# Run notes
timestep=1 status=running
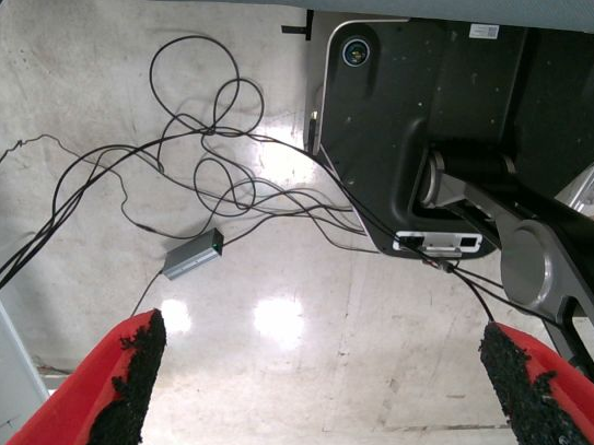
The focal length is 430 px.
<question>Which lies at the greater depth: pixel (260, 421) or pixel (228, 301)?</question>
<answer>Pixel (260, 421).</answer>
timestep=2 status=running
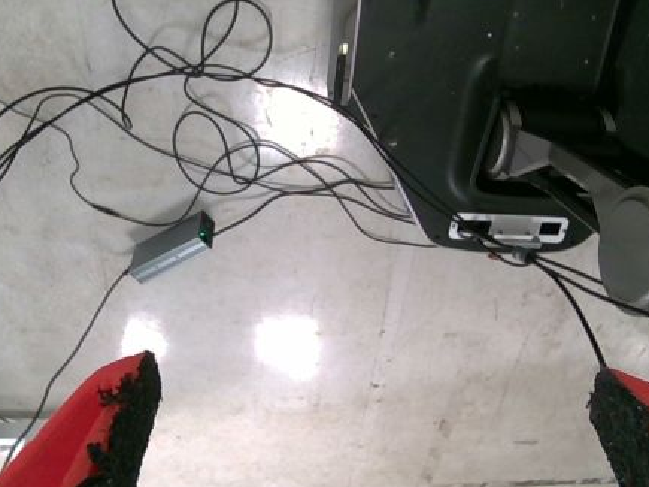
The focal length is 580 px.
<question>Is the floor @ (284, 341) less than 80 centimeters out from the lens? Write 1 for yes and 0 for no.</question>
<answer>0</answer>
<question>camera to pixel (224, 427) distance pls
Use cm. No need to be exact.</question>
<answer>About 194 centimeters.</answer>
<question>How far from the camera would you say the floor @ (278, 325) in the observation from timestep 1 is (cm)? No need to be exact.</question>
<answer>About 169 centimeters.</answer>
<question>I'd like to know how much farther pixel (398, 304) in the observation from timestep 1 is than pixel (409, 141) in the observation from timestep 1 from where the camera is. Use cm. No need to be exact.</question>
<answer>About 76 centimeters.</answer>
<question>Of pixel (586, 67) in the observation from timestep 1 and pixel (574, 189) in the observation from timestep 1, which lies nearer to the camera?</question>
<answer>Pixel (586, 67) in the observation from timestep 1.</answer>
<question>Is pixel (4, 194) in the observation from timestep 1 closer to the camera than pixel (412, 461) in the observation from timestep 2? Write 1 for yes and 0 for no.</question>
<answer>1</answer>
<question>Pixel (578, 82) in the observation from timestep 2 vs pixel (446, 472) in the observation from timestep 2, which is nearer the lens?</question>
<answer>Pixel (578, 82) in the observation from timestep 2.</answer>
